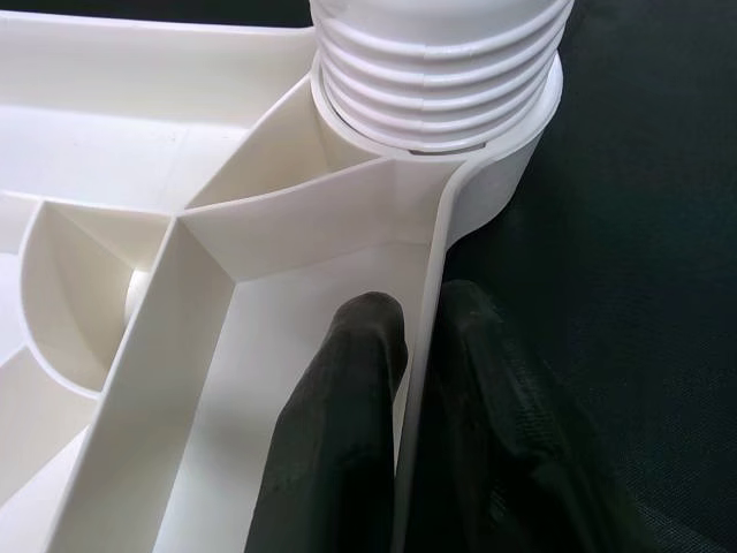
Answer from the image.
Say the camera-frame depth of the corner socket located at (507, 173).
4.5 inches or so.
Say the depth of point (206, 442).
5.0 inches or so.
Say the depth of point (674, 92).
6.0 inches or so.
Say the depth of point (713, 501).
4.0 inches or so.
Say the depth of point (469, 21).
3.1 inches or so.
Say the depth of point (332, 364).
2.7 inches or so.
